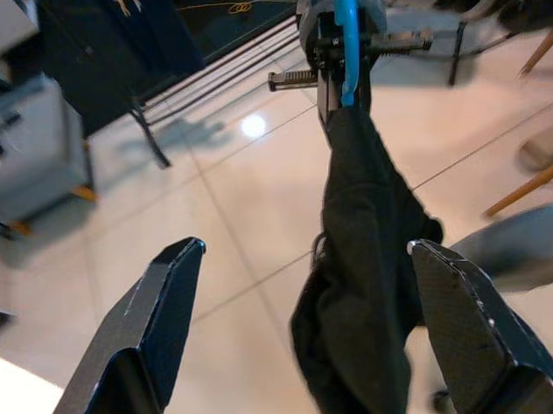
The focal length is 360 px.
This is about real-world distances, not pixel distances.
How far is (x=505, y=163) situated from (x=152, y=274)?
1.160m

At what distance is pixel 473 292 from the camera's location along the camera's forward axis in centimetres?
8.0

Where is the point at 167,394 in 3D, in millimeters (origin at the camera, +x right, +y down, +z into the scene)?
(-24, 41, 79)

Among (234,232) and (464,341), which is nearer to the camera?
(464,341)

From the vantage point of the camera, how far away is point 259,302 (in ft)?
3.334

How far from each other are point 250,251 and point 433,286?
101.8 centimetres

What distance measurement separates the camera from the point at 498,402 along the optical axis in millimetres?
68

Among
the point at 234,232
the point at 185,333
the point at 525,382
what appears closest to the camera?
the point at 525,382

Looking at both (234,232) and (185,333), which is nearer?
(185,333)

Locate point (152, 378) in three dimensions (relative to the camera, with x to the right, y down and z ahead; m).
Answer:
(-0.024, 0.034, 0.070)

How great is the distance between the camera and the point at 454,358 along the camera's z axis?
85 millimetres

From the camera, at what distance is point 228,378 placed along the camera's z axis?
927 mm

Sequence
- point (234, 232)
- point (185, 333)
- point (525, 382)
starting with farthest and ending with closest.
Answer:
1. point (234, 232)
2. point (185, 333)
3. point (525, 382)

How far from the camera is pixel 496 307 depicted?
75 millimetres

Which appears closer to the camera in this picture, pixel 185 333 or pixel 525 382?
pixel 525 382

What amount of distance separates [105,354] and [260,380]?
93.8 cm

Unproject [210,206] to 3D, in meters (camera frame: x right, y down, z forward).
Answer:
(-0.225, -0.002, 1.221)

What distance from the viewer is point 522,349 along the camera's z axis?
67mm

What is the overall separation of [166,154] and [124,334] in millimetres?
1415

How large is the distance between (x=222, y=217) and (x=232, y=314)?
0.328m

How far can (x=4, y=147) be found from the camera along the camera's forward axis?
1.140 m

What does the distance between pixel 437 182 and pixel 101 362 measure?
43.47 inches

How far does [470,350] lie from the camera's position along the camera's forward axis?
7.9cm
